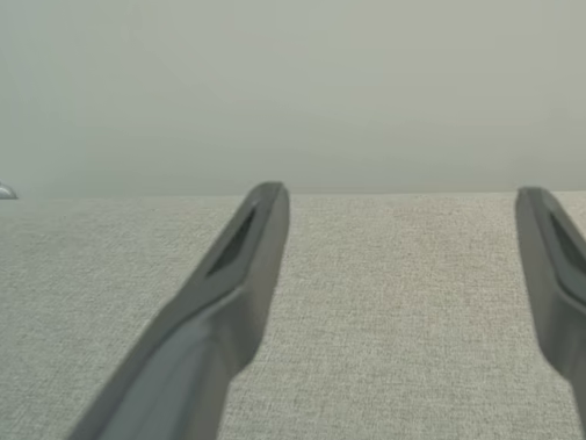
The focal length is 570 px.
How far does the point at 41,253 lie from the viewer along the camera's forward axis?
18.96 inches

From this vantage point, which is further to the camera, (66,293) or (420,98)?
(420,98)

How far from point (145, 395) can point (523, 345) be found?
0.277m

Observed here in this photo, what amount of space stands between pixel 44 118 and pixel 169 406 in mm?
875

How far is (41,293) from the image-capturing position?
0.429m

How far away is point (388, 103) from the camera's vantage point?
2.173 feet

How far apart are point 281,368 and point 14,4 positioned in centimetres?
68.0

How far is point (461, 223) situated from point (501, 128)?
0.246m

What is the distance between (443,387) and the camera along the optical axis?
0.292 m

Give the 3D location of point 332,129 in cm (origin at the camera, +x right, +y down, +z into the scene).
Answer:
(5.0, -11.2, 70.7)

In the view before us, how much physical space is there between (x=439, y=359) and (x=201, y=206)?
292 millimetres

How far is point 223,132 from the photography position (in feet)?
2.519

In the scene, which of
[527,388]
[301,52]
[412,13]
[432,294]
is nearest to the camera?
[527,388]

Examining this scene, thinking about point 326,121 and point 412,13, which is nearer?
point 412,13

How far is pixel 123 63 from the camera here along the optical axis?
76.3 cm

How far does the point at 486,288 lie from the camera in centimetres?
35.3

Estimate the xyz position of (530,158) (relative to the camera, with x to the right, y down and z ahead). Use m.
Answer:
(0.280, -0.070, 0.634)

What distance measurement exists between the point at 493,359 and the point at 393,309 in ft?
0.224

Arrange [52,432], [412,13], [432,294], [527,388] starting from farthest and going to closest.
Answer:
[412,13] > [432,294] > [52,432] > [527,388]

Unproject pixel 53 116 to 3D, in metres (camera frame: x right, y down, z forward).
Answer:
(-0.337, -0.149, 0.854)

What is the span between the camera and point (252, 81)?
2.332 ft

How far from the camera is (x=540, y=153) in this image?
2.059 ft

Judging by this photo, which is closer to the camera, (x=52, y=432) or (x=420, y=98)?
(x=52, y=432)
